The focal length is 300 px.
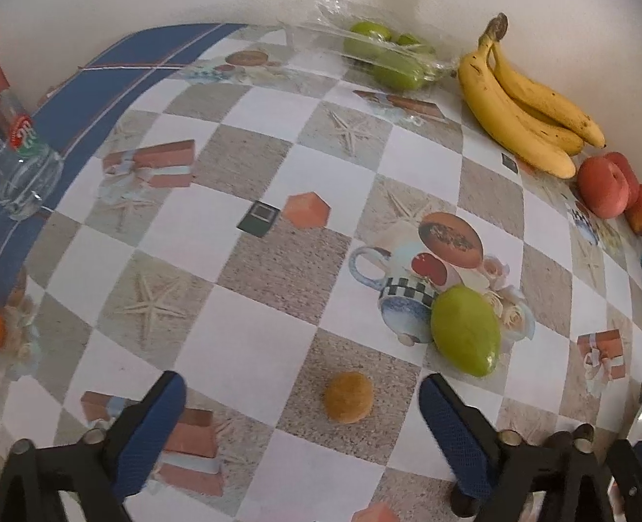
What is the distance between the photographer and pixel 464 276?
0.615 feet

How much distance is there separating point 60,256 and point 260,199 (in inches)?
6.52

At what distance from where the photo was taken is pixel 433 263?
0.189 meters

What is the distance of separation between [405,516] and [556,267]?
0.730 feet

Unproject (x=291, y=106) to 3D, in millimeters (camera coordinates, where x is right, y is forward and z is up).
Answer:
(-23, 235, 135)

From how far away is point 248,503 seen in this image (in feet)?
0.386

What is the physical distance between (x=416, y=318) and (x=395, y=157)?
4.99 inches

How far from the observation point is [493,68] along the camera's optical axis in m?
0.241

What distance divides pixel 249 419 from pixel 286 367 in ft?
0.117

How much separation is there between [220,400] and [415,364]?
0.112m

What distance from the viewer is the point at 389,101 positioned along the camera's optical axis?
257mm

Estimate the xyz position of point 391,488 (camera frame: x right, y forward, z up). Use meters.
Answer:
(0.042, 0.128, -0.125)

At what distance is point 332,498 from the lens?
0.405 feet

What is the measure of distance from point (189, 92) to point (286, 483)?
1.066 ft

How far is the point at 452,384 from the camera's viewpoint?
157mm

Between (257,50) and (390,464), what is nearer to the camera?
(390,464)

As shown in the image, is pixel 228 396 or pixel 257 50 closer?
pixel 228 396

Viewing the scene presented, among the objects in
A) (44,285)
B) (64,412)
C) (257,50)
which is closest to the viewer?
(64,412)

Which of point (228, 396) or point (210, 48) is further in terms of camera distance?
point (210, 48)

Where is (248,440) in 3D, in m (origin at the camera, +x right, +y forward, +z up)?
(-0.037, 0.134, -0.095)

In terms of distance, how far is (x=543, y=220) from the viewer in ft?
0.710

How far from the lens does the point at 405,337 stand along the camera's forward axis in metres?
0.167

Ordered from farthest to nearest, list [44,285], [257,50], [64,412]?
1. [257,50]
2. [44,285]
3. [64,412]
